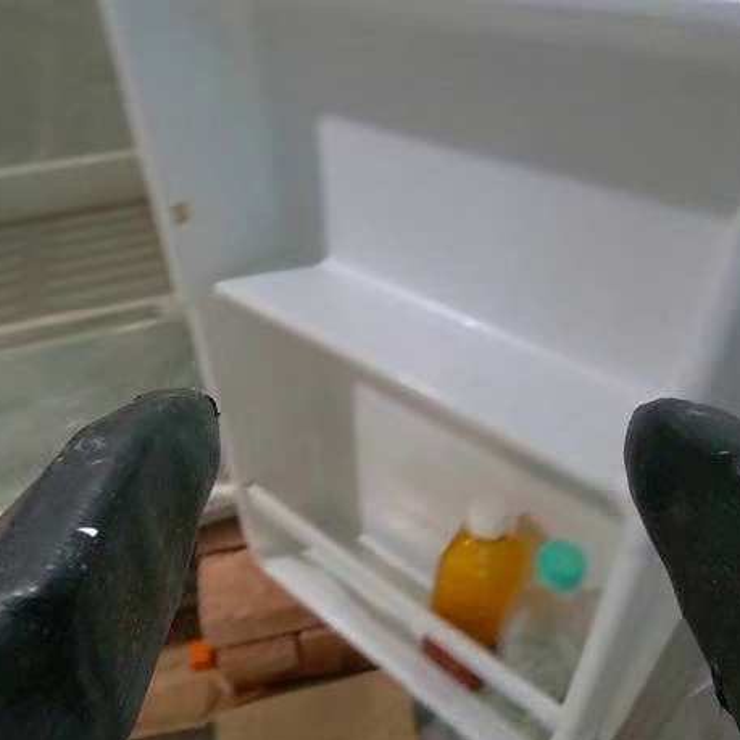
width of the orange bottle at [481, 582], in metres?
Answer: It's about 0.062 metres across.
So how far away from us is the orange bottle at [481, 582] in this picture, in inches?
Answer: Depth: 18.3 inches.
